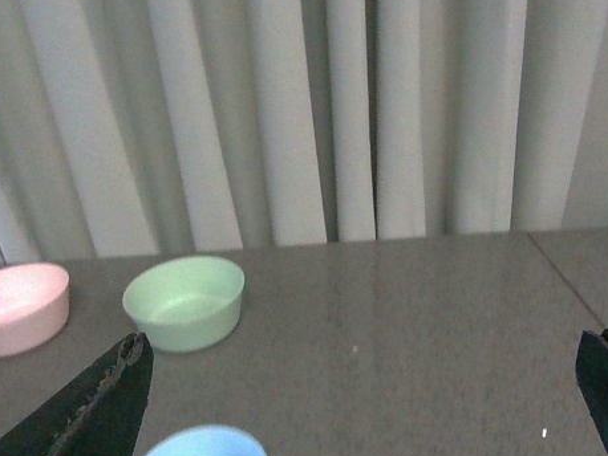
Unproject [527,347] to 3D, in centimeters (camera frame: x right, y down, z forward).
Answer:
(20.1, 10.8, 47.2)

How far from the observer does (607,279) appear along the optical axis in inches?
21.92

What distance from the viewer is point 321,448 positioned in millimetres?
391

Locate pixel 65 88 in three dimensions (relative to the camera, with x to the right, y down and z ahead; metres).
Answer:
(-0.265, -0.156, 0.586)

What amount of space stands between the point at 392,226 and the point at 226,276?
228mm

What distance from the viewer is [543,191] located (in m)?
0.651

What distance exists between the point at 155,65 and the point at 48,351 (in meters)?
0.329

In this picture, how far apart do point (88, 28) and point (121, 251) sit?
0.277 meters

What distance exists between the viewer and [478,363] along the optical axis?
45.9cm

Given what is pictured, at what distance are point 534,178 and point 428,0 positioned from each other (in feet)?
0.834

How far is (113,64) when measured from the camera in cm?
60.2

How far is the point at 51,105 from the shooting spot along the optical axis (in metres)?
0.623

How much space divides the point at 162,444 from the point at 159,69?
0.422 meters

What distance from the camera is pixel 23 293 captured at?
57.5 centimetres

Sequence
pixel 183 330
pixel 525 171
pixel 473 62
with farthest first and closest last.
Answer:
1. pixel 525 171
2. pixel 473 62
3. pixel 183 330

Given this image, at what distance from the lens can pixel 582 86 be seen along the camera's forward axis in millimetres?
585

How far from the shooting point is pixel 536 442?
15.03 inches

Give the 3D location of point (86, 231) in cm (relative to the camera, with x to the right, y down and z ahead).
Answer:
(-28.9, 0.4, 70.5)

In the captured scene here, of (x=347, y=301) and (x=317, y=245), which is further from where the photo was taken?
(x=317, y=245)

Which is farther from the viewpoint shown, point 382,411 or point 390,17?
point 390,17

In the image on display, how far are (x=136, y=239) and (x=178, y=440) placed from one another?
421 mm

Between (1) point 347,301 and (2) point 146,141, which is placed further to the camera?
(2) point 146,141

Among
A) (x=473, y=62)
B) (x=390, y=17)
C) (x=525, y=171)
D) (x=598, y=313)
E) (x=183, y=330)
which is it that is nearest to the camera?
(x=183, y=330)
